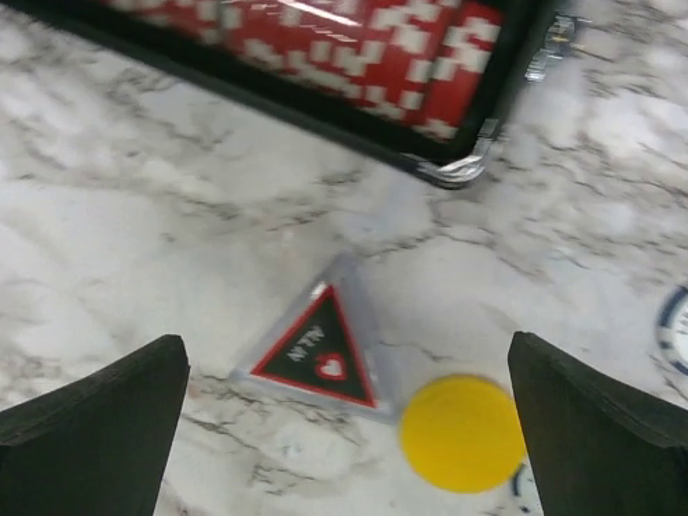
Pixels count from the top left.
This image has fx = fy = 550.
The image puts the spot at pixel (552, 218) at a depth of 19.2 cm.
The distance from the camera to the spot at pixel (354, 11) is 14.7 cm.
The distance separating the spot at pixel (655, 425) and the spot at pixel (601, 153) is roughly 12.8 cm.
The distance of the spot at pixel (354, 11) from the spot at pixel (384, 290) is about 10.2 cm.
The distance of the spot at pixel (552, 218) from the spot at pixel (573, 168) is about 1.9 cm.
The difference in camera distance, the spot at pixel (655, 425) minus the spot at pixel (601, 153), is -10.4 cm.
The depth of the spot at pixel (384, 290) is 21.1 cm.
